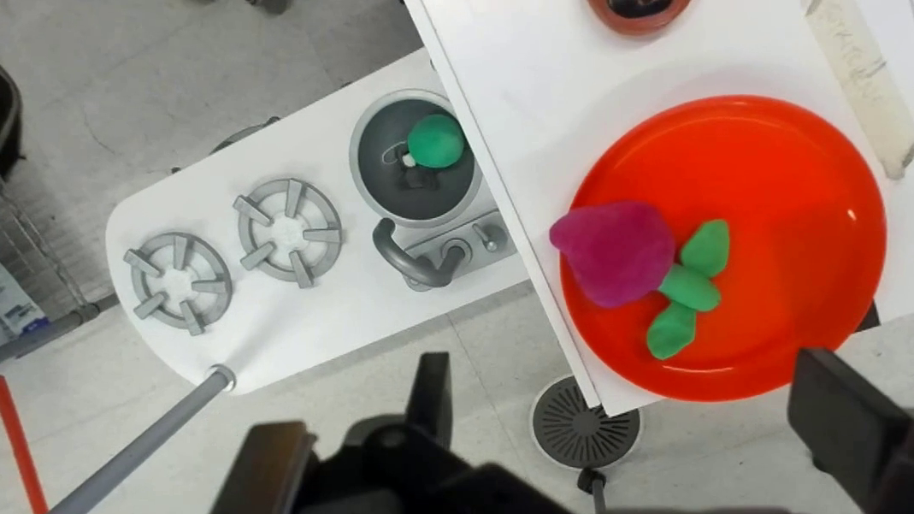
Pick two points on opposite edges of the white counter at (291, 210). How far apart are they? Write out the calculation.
Physical size ~ 30.0 cm
Edges: (258, 132), (352, 350)
Size in pixels = sqrt((352 - 258)**2 + (350 - 132)**2) = 237 px
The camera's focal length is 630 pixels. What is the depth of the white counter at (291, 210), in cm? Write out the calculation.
Distance = focal length * physical size / size in pixels = 630 * 30.0 / 237 = 79.7 cm
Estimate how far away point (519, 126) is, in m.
0.373
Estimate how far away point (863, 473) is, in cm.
12.9
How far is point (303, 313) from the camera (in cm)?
83.7
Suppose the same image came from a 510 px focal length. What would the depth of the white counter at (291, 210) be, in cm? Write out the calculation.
Distance = focal length * physical size / size in pixels = 510 * 30.0 / 237 = 64.6 cm
